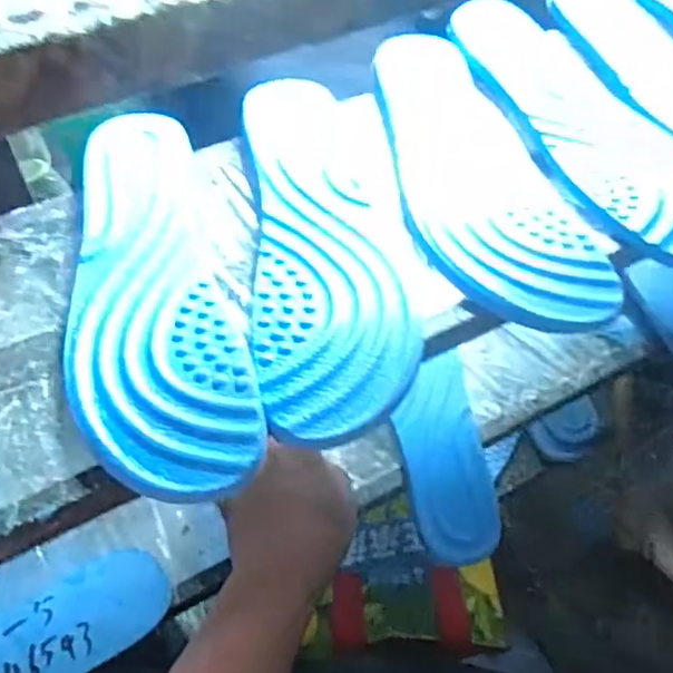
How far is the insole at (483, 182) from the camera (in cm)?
41.7
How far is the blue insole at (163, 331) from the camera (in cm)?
35.7
